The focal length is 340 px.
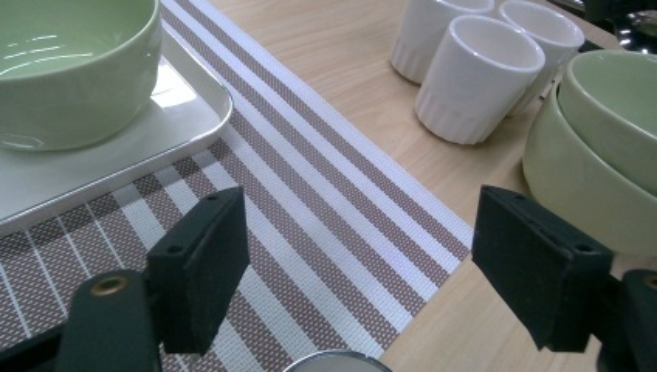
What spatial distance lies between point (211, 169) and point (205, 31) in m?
0.149

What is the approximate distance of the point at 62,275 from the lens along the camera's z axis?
0.148m

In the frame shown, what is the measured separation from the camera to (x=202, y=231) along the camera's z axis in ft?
0.240

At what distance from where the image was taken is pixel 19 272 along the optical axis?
0.146 m

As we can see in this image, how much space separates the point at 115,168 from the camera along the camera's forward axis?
0.183 meters

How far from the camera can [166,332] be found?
0.217 feet

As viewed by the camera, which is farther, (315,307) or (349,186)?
(349,186)

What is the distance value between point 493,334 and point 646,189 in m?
0.097

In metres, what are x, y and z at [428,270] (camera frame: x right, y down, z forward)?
(0.054, 0.046, 0.182)

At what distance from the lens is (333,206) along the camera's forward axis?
196mm

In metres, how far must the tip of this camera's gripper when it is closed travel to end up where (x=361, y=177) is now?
0.101

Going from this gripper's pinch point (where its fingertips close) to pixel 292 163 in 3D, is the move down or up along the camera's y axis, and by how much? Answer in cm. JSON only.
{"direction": "up", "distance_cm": 2.1}

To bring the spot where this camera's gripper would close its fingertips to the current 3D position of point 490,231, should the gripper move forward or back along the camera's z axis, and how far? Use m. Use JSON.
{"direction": "back", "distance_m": 0.025}

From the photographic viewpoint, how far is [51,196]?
0.168 metres

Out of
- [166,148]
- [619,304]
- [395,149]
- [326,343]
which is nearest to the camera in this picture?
[619,304]

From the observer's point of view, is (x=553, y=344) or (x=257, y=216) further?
(x=257, y=216)

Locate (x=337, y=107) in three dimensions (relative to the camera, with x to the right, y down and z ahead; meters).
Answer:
(0.006, -0.058, 0.250)

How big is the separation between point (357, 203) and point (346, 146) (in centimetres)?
4.6

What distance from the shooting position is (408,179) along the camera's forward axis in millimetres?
219

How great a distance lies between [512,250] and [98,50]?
0.823 feet

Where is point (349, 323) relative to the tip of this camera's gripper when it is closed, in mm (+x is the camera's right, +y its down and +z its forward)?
(0, 57, 44)

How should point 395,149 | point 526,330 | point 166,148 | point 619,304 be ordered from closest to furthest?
point 619,304, point 526,330, point 166,148, point 395,149

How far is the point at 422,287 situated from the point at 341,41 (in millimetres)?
232

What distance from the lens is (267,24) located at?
0.303m

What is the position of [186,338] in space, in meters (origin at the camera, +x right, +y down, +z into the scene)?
(-0.028, 0.030, 0.066)

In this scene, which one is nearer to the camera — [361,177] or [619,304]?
[619,304]

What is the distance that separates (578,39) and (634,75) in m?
0.045
